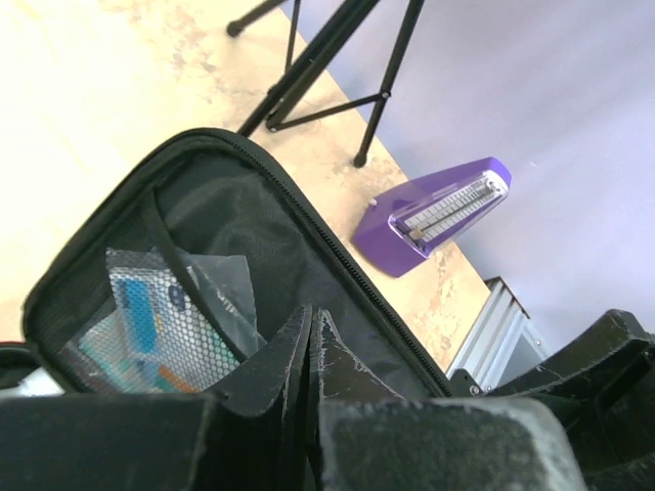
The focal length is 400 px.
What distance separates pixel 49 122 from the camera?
39.7cm

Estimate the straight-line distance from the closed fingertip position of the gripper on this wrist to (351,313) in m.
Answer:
0.051

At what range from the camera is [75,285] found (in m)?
0.237

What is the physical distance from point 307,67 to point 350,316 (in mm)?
254

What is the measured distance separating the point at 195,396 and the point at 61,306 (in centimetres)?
26.3

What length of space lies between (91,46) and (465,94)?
1.524ft

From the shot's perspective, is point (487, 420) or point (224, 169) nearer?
point (487, 420)

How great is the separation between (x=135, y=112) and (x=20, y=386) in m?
0.297

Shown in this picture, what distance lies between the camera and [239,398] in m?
0.070

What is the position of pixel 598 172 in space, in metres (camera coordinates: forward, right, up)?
(0.507, 0.339, 0.098)

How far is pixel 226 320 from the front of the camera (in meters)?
0.201

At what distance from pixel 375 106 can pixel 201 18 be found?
26.9 cm

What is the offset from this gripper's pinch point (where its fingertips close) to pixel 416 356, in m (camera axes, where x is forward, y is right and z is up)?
(0.048, 0.049, -0.029)

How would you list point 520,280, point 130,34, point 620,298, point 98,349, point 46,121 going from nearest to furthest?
point 98,349
point 46,121
point 130,34
point 620,298
point 520,280

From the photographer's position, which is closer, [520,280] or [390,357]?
[390,357]

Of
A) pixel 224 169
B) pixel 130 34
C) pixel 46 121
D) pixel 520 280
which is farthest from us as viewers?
pixel 520 280

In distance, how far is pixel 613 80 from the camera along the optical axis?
0.442 m

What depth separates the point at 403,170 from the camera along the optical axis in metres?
0.678

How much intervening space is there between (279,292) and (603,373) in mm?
159

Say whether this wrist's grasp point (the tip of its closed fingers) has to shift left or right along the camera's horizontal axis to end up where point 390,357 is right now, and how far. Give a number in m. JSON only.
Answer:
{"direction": "right", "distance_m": 0.036}

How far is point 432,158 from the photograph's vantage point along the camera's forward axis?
25.02 inches

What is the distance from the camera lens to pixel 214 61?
0.519 metres

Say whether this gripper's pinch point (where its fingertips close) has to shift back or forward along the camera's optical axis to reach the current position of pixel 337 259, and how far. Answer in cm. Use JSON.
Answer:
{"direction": "forward", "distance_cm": 3.7}

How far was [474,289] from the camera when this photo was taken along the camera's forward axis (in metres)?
0.667

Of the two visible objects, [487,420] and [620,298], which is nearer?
[487,420]

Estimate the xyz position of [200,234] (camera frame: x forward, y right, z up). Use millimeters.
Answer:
(198, -67, 7)

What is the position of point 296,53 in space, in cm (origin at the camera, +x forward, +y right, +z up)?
(60.2, -5.7, 29.6)
